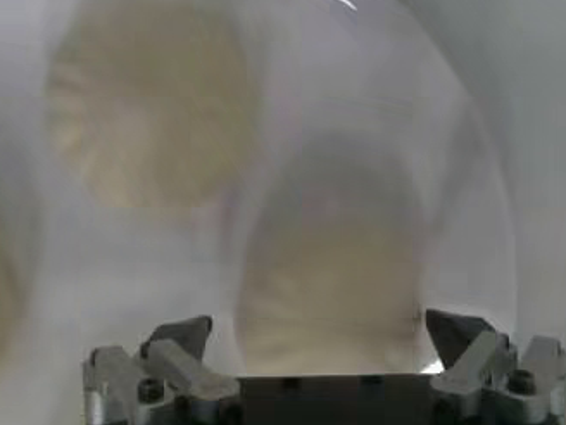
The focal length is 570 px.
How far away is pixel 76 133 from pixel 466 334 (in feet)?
0.55

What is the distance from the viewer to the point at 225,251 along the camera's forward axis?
0.810ft

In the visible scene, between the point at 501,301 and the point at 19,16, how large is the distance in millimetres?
228

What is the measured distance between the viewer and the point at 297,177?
24.6 cm

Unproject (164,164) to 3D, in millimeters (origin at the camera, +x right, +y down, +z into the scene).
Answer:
(-49, -20, 239)

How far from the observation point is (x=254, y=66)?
0.773ft

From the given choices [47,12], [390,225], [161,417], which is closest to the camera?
[161,417]

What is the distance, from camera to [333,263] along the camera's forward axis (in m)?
0.26

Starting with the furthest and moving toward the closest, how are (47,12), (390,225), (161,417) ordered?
(390,225)
(47,12)
(161,417)

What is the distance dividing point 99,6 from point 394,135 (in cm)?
13.0

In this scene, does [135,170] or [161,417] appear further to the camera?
[135,170]

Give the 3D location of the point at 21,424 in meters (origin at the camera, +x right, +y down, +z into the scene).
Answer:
(-0.109, 0.088, 0.242)

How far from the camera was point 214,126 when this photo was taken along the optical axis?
239 millimetres

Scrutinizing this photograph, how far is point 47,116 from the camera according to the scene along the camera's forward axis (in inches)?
9.07

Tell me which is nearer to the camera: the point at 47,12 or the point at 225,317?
the point at 47,12

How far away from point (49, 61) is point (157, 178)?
0.204ft

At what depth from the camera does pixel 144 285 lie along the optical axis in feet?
0.80

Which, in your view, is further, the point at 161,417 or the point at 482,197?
the point at 482,197

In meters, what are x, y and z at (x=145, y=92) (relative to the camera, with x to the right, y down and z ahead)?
(-0.056, -0.049, 0.232)

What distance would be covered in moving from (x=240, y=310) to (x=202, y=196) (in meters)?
0.05

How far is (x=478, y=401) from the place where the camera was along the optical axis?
152mm

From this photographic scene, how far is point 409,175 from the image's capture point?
0.805ft

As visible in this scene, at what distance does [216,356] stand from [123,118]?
114 mm
